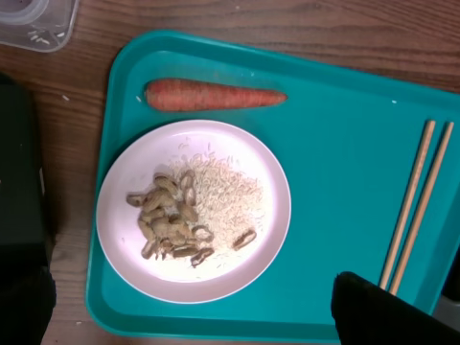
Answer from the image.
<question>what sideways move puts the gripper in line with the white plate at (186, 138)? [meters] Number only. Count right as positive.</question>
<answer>-0.008</answer>
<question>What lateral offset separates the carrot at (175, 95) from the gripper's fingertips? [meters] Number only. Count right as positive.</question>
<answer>-0.015</answer>
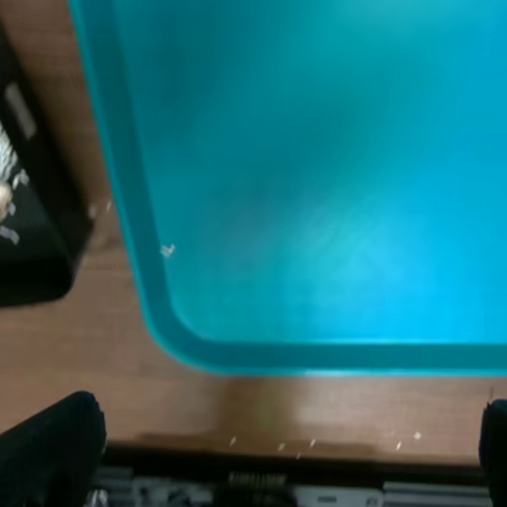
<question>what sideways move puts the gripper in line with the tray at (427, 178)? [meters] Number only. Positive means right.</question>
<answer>0.071</answer>
